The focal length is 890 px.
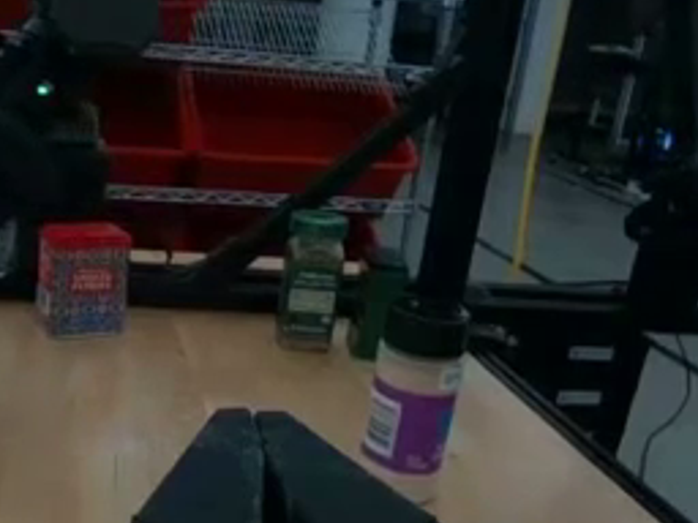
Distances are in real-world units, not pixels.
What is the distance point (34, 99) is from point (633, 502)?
43.3 cm

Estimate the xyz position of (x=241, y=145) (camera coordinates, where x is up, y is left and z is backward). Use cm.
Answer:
(28.9, 27.4, -221.3)

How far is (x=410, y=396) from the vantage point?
0.490m

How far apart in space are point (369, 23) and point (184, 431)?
81.56 inches

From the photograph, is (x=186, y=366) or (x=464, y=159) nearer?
(x=186, y=366)

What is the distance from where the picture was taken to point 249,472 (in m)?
0.085

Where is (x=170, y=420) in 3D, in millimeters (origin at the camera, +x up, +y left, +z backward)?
(-102, 115, -554)

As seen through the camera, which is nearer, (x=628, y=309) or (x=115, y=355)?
(x=115, y=355)

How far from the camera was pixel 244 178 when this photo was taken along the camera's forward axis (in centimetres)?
207.9

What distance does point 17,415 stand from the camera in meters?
0.526

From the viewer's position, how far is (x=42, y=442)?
501 mm

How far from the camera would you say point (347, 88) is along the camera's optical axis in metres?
2.256

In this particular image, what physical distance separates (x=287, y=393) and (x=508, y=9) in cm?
36.6

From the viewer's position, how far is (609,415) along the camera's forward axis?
914 millimetres

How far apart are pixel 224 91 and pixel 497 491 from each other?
183.4cm

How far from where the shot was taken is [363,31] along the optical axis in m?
2.462

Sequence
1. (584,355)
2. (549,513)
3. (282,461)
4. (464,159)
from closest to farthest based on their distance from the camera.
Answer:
(282,461) → (549,513) → (464,159) → (584,355)

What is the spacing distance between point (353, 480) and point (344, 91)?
221.5 centimetres

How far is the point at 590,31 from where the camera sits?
492.3 centimetres

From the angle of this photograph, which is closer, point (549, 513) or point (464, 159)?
point (549, 513)

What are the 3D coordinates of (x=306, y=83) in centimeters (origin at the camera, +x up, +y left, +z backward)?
(44.4, 11.4, -224.3)

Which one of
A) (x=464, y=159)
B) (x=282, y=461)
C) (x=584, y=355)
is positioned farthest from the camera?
(x=584, y=355)

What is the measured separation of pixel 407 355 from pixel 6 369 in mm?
289
